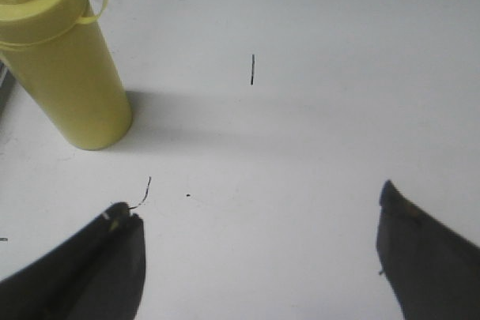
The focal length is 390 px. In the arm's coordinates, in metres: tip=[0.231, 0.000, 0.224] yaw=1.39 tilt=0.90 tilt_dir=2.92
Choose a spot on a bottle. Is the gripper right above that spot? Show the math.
Bottle: pixel (53, 50)
Spot straight below the gripper: (246, 304)
Offset right in the image ≈ -0.115 m
Offset up in the image ≈ 0.121 m
Image right, in the arm's axes = (cos(yaw), sin(yaw)) = (cos(1.39), sin(1.39)) = (0.180, 0.984)
Image up, in the arm's axes = (-sin(yaw), cos(yaw)) = (-0.984, 0.180)
Move = offset right × image right + offset up × image up = -0.115 × (0.180, 0.984) + 0.121 × (-0.984, 0.180) = (-0.140, -0.091) m
Target = tip + move = (0.231, 0.000) + (-0.140, -0.091) = (0.091, -0.091) m
Distance to move = √((-0.140)² + (-0.091)²) = 0.167 m
Lined up (within 0.02 m)? 0.167 ≥ 0.02, so no
